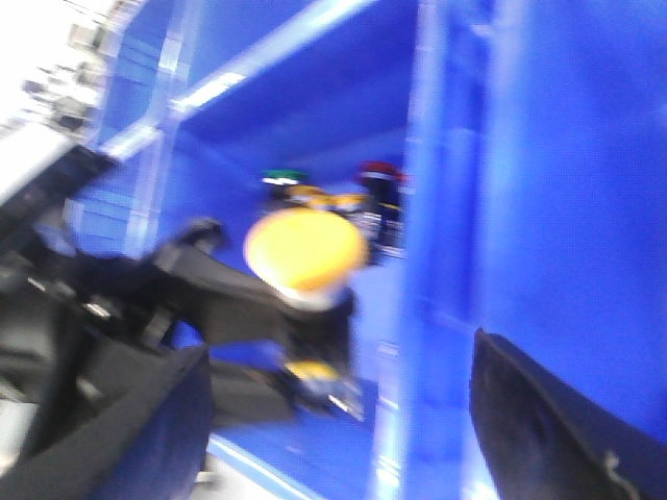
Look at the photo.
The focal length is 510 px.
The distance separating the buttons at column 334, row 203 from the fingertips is 436 mm.
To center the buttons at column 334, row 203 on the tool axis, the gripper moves 2 mm to the left and 87 mm down.
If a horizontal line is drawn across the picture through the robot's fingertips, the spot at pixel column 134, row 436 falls below it.
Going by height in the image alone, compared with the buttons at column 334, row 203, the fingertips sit lower.
